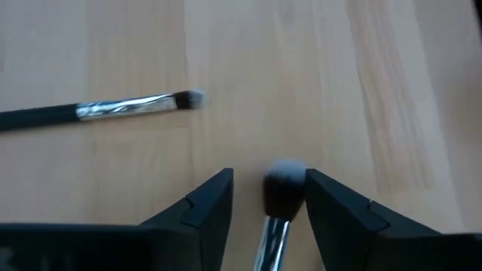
Prompt: Looking at this shot, is the thin dark brush handle at (x=54, y=115) on the right side of the fingertips?
Response: No.

Prompt: Is the makeup brush at (x=22, y=119) to the left or right of the gripper in the image?
Response: Left.

